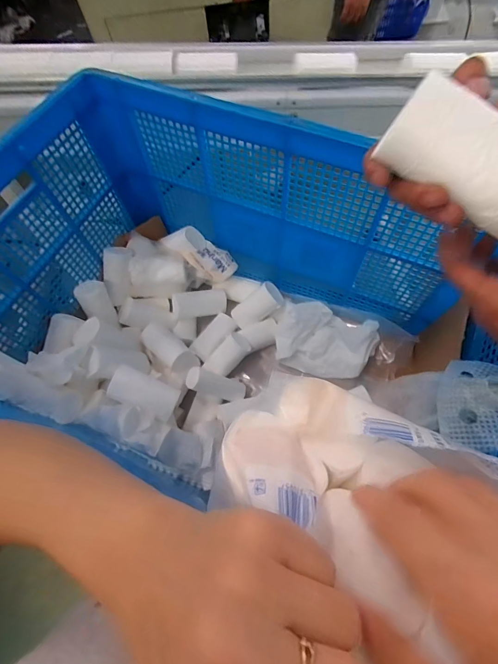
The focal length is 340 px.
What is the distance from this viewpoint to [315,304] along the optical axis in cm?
79.5

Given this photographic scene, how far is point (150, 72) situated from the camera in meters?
0.745

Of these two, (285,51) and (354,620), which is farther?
(285,51)

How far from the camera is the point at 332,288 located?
78.4cm

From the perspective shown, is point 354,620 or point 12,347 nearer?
point 354,620

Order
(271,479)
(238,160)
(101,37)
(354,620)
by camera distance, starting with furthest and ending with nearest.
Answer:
(101,37), (238,160), (271,479), (354,620)

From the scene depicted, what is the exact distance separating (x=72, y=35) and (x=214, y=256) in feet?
7.614

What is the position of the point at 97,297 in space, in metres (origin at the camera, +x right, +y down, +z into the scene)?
(-0.323, -0.075, 0.719)

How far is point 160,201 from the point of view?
0.790 metres

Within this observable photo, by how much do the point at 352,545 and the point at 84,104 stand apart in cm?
72.1

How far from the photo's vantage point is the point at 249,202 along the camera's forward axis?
655 mm

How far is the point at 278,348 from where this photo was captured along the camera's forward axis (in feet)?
2.725

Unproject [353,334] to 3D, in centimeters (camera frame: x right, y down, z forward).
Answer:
(23.9, 0.6, 77.3)

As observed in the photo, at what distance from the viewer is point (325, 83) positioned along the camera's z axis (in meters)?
0.766

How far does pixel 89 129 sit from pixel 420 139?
59.4 cm

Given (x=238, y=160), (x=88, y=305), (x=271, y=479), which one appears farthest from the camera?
(x=88, y=305)

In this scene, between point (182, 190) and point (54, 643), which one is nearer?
point (54, 643)

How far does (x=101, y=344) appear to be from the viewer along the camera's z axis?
0.698m

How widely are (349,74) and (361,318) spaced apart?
0.534 meters

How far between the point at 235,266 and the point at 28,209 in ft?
1.428

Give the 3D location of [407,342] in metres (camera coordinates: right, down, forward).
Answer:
(0.370, 0.024, 0.788)

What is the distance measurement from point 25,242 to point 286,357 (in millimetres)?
582

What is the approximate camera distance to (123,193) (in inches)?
29.29
